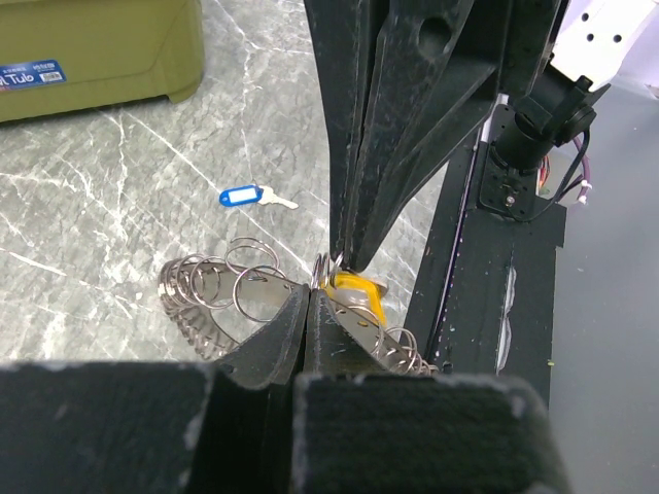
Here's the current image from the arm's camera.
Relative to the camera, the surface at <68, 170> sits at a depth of 45.4 centimeters.
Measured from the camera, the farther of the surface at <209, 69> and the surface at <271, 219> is the surface at <209, 69>.
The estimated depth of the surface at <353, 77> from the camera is 10.4 centimeters.
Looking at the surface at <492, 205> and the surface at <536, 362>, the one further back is the surface at <492, 205>.
